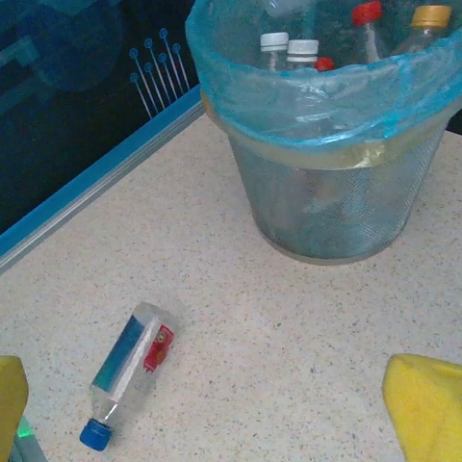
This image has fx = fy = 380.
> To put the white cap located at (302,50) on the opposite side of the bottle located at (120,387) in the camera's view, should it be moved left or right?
left
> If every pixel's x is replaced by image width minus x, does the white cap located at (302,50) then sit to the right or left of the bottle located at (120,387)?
left
